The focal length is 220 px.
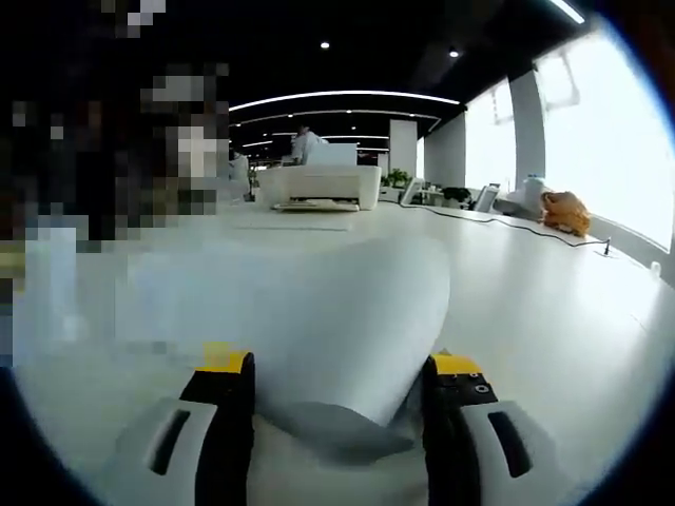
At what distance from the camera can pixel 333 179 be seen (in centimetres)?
70.0

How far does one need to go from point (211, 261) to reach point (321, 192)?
537 millimetres

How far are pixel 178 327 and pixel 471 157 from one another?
439.7cm

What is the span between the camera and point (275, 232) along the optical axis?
0.430 m

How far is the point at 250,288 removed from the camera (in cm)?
20.2

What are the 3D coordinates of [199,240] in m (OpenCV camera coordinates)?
(-0.272, -0.031, 0.377)

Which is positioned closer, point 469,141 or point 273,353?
point 273,353

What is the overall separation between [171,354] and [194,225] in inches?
21.77

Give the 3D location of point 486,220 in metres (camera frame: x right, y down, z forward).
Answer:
(0.532, -0.129, 0.661)

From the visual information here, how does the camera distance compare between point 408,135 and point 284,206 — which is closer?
point 284,206

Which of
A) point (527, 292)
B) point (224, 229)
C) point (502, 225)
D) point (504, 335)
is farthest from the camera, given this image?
point (502, 225)

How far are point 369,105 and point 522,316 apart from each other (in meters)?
5.319

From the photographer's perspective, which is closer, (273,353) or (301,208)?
(273,353)

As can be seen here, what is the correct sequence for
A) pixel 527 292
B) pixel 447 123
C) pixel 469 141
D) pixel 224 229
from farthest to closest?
1. pixel 447 123
2. pixel 469 141
3. pixel 224 229
4. pixel 527 292

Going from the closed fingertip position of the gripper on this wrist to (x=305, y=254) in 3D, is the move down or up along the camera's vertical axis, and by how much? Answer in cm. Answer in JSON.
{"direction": "up", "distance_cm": 5.8}

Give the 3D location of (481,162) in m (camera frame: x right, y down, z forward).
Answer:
(2.374, -1.557, 2.883)

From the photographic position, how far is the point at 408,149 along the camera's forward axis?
4807 millimetres

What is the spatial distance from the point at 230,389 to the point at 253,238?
13.69 inches

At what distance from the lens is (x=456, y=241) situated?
1.255 ft

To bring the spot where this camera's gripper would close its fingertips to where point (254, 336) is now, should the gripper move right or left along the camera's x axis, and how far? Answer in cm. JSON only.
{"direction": "left", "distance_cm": 6.7}

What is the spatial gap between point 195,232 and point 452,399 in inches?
22.08

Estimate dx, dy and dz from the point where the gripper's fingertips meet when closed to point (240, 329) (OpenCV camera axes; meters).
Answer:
(-0.080, -0.003, 0.014)

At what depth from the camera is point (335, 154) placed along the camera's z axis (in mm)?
932

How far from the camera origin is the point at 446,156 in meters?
4.389

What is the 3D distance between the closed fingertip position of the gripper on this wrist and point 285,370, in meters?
0.047

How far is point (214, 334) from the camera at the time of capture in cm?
13.4

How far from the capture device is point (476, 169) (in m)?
3.095
